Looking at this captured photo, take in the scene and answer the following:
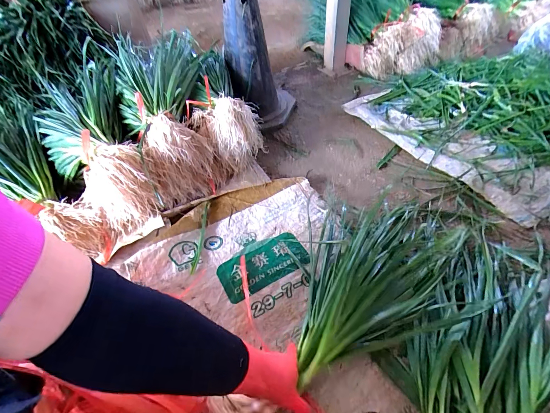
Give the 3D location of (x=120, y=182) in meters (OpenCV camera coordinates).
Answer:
(-0.386, -0.060, 0.704)

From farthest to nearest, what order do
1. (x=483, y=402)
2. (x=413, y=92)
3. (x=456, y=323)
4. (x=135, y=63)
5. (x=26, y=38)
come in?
(x=413, y=92)
(x=26, y=38)
(x=135, y=63)
(x=456, y=323)
(x=483, y=402)

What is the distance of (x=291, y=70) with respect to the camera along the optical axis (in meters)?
1.602

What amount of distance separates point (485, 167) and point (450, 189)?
165 mm

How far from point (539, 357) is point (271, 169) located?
2.603ft

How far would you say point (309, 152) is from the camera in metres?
1.050

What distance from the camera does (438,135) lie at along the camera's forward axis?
1.070 metres

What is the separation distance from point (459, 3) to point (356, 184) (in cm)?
149.7

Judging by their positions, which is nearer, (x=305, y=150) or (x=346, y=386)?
(x=346, y=386)

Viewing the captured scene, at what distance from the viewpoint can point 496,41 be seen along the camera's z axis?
64.29 inches

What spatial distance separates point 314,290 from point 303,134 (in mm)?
702

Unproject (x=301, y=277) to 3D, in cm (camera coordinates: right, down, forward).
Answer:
(6.5, 17.2, 69.1)

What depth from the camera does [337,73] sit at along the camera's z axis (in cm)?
153.8

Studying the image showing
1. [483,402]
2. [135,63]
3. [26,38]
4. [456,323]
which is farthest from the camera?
[26,38]

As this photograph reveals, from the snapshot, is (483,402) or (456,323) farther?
(456,323)

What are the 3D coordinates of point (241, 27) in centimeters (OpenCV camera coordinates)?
(-11.0, -58.9, 93.1)

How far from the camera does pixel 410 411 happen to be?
0.499 metres

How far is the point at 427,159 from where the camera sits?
0.953 m

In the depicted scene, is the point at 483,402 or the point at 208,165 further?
the point at 208,165

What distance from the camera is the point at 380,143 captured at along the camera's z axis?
105.0 centimetres

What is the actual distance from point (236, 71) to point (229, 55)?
2.64 inches

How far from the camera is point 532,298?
0.557m

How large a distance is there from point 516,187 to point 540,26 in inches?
39.46
